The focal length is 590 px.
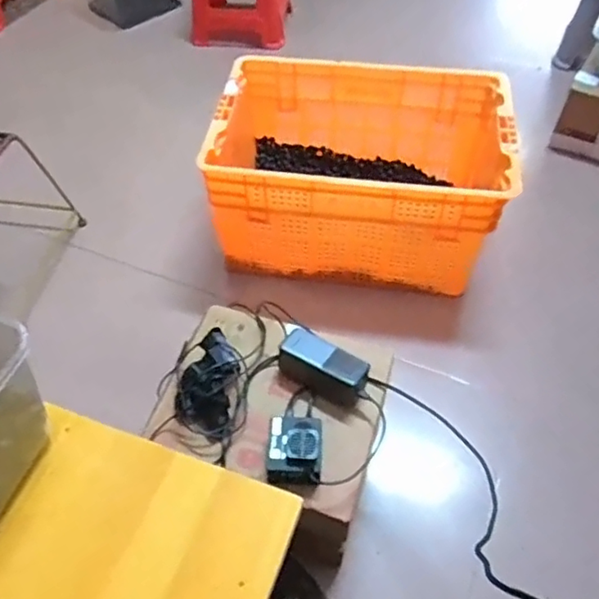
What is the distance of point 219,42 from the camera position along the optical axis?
1.924 metres

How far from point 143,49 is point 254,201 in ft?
4.399

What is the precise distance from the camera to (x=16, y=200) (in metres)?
1.250

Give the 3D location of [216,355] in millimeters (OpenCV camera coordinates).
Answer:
(-123, 83, 864)

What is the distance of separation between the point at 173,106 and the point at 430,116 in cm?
125.7

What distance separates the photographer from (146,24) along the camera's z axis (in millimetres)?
2089

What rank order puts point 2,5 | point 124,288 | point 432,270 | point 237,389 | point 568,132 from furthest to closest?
point 2,5
point 568,132
point 124,288
point 432,270
point 237,389

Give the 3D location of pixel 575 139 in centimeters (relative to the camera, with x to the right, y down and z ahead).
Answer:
(70.9, -41.0, 150.2)

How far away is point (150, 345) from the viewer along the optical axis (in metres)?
1.196

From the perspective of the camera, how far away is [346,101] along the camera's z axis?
1.331m

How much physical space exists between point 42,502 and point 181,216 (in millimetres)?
2007

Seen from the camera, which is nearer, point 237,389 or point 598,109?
point 237,389

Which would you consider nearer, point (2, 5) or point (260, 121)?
point (260, 121)

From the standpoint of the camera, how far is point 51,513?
0.494 metres

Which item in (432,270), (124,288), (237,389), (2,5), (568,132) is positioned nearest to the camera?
(237,389)

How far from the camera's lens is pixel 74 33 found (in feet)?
6.871

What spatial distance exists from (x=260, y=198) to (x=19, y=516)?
737 millimetres

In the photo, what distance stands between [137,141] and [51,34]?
459 mm

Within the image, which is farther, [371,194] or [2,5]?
[2,5]

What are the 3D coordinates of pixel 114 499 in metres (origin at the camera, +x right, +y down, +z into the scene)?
(-0.160, 0.173, 0.505)

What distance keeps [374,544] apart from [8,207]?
38.99 inches

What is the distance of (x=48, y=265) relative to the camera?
1320 millimetres

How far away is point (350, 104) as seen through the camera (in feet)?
4.378
